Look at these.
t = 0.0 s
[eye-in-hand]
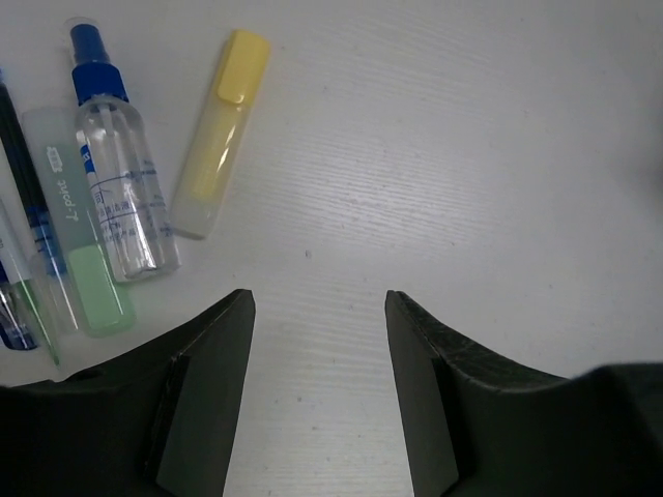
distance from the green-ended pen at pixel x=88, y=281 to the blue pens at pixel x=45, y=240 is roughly 32 mm
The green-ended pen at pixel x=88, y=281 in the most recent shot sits 198 mm from the camera.
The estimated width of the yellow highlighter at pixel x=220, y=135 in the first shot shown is 24 mm.
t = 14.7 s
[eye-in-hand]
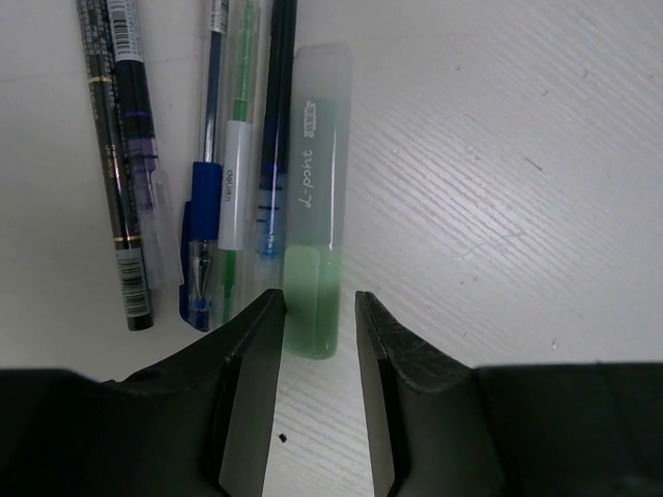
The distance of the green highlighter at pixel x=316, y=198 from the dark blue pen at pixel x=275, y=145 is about 27 mm.
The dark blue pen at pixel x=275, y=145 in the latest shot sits 157 mm from the camera.
